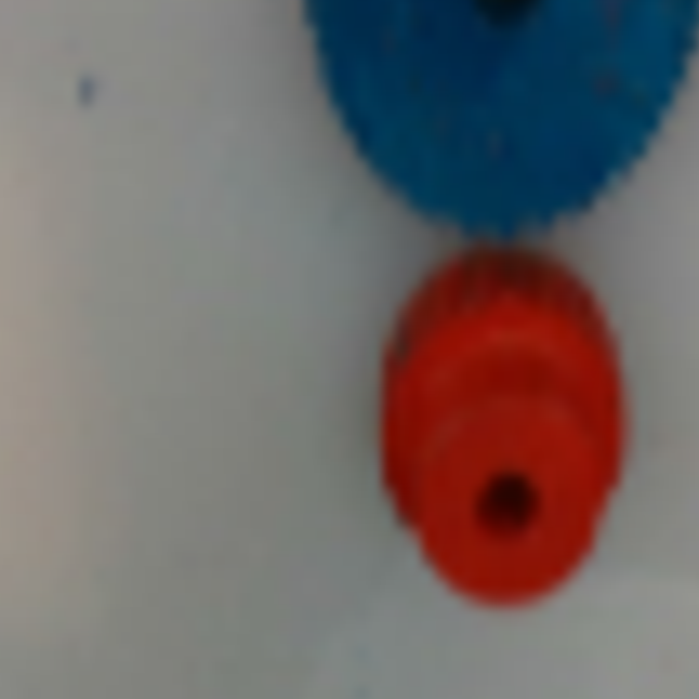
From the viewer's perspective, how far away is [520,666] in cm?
32.6

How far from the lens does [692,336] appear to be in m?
0.28

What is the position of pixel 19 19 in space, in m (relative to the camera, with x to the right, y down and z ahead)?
(-0.098, -0.097, 0.274)

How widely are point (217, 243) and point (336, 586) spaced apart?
0.396 feet

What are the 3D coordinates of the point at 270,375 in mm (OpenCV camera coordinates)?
(-24, 8, 301)

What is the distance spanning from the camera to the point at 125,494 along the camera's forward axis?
32.7 centimetres

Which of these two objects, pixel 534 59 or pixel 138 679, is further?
pixel 138 679

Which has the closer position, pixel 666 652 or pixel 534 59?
pixel 534 59

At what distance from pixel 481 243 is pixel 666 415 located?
7.8 cm

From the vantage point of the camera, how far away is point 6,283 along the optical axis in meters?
0.31

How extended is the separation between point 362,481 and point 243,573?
57 millimetres

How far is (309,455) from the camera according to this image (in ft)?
1.01

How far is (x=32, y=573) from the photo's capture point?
13.65 inches

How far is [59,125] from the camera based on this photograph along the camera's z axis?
28.4 centimetres

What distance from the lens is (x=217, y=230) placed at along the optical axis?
0.946 ft

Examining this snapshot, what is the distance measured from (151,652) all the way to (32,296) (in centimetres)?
13.7

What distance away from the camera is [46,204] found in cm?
29.3

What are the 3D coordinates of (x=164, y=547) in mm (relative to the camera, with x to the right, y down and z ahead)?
(-63, 67, 331)

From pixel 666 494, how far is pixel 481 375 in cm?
9.3

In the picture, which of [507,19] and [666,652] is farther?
[666,652]
